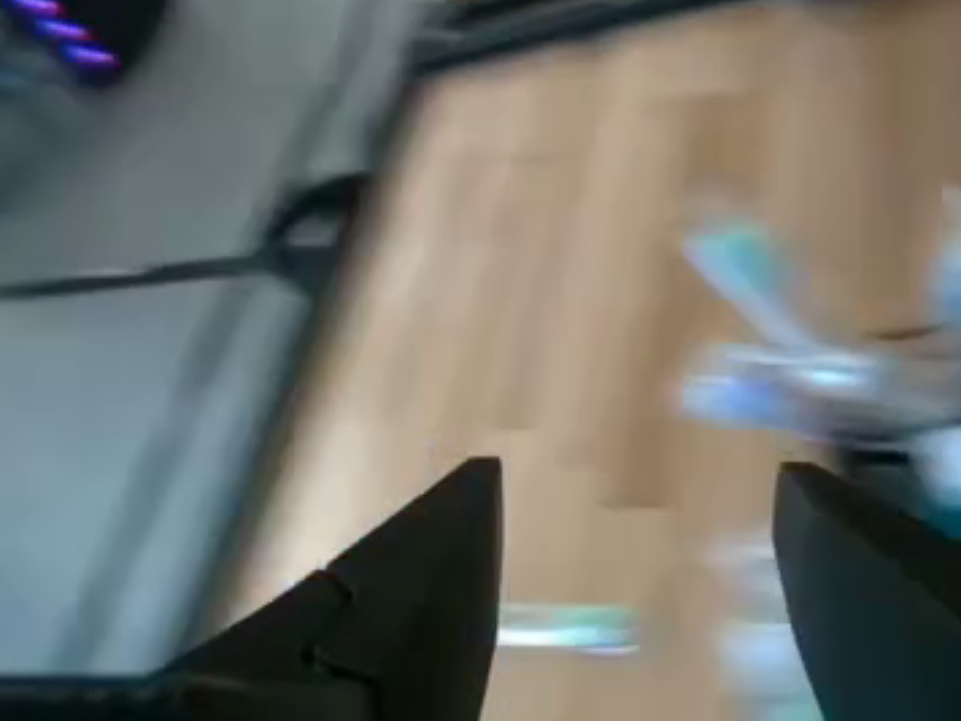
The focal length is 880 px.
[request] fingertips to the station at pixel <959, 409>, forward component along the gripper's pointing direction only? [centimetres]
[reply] 16.1 centimetres
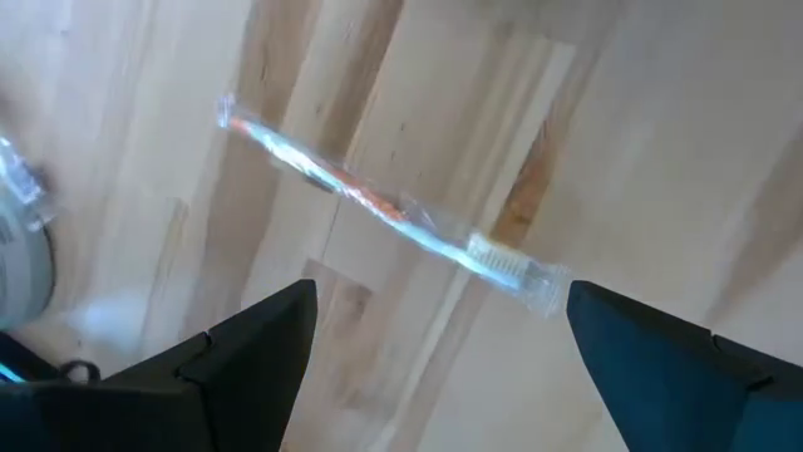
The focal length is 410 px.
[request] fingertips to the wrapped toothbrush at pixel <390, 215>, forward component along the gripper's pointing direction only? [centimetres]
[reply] 11.2 centimetres
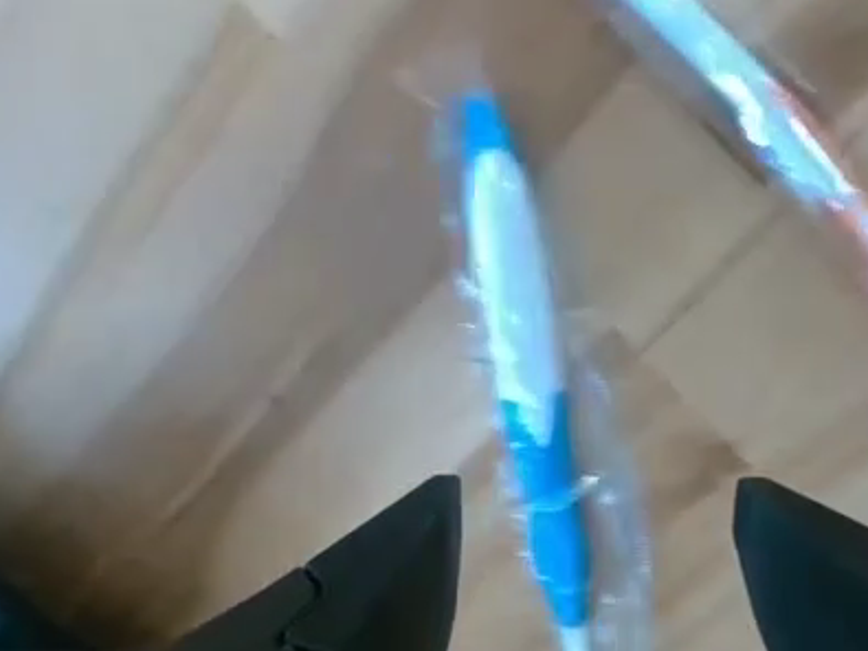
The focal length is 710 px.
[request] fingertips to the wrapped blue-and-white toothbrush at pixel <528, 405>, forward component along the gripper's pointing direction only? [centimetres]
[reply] 4.2 centimetres
